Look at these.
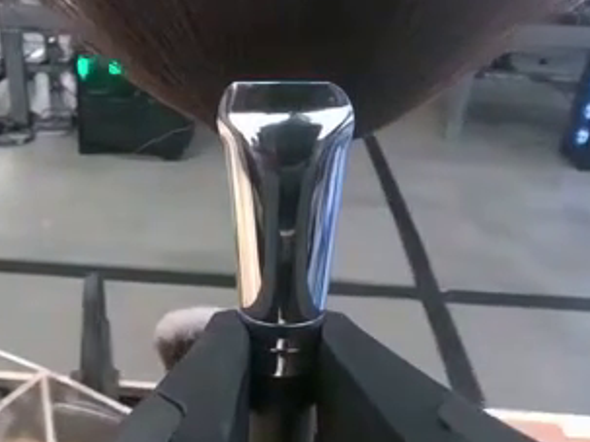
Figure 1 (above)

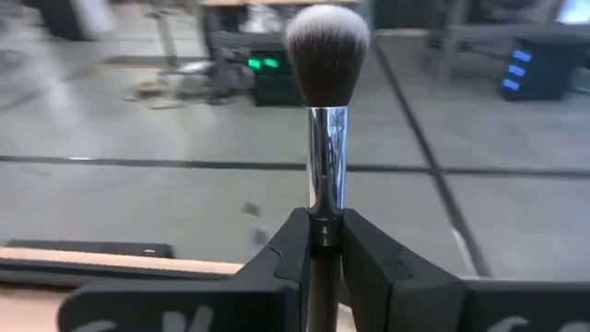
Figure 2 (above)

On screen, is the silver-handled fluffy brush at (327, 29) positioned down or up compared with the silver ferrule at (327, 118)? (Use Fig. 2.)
up
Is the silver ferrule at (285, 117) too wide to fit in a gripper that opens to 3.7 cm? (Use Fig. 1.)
No
